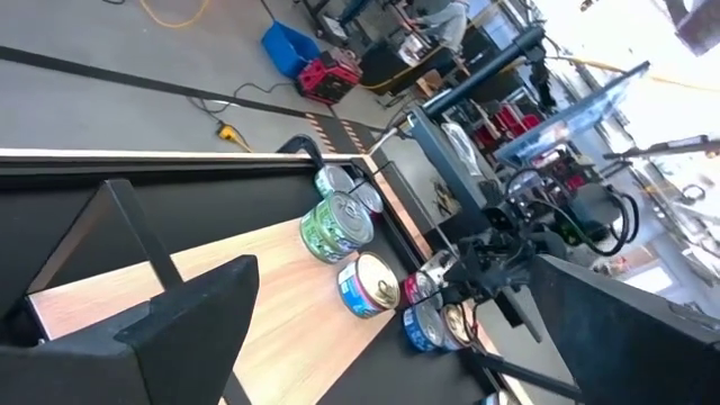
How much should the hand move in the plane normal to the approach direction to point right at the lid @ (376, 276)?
right: 0.3 inches, down: 8.3 inches

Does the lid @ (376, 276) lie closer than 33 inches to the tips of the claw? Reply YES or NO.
YES

